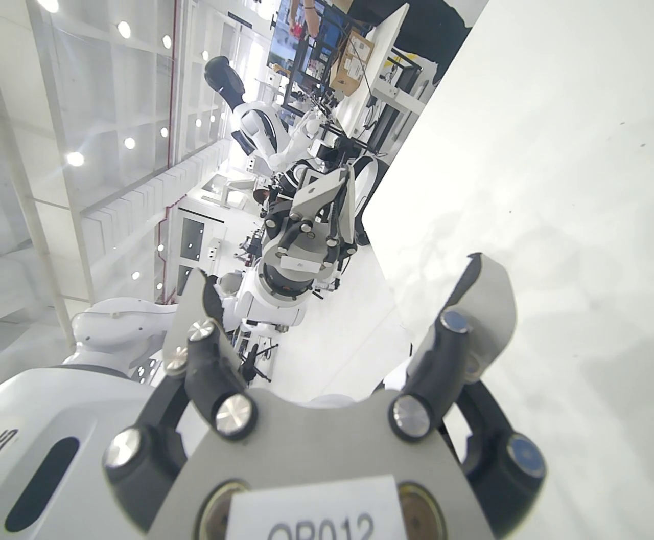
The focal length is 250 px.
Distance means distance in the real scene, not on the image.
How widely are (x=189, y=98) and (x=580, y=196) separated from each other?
6.57 metres

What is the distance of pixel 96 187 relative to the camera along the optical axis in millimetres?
3819

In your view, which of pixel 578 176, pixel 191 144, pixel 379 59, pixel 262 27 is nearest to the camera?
pixel 578 176

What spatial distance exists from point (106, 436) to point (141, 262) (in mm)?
6195

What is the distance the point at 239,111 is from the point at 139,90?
4.21 meters

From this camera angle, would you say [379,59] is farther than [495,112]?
Yes

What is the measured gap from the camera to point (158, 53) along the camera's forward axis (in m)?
3.93

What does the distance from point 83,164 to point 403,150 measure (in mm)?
5146

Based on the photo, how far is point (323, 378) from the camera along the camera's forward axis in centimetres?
225.5

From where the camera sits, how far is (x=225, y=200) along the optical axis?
5.26 metres

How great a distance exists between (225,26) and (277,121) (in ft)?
17.31

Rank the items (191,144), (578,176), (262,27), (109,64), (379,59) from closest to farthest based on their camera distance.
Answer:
(578,176) < (379,59) < (109,64) < (262,27) < (191,144)

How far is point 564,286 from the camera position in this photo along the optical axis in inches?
7.19

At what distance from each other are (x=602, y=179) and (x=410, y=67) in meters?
2.41

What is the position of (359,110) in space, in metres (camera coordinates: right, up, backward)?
(0.158, 0.798, -1.233)

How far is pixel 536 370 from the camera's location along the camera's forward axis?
0.18 m

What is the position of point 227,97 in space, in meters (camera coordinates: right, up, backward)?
(-0.653, 1.028, -1.451)

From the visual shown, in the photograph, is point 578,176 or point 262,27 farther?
point 262,27

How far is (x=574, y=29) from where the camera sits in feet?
0.75

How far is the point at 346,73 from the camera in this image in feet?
4.36

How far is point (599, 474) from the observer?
138 mm

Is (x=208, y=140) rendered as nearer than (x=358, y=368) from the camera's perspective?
No

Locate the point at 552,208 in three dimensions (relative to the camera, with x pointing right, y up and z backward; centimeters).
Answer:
(19.8, 4.5, -20.6)
